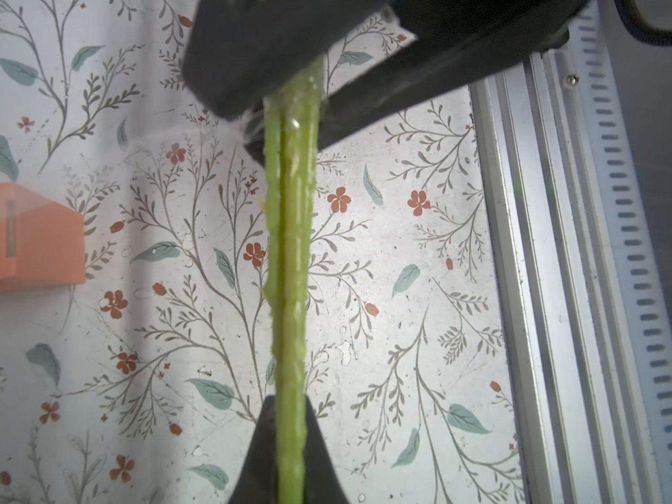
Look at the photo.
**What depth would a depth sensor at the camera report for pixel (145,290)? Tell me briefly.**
6.6 inches.

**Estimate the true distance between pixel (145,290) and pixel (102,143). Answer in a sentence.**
They're about 4.0 inches apart.

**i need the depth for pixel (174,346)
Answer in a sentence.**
The depth is 6.7 inches.

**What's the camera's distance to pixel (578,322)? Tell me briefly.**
9.8 inches from the camera.

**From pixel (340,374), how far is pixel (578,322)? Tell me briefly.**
Somewhere around 7.5 inches.

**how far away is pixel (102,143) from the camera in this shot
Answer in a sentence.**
The depth is 6.8 inches.

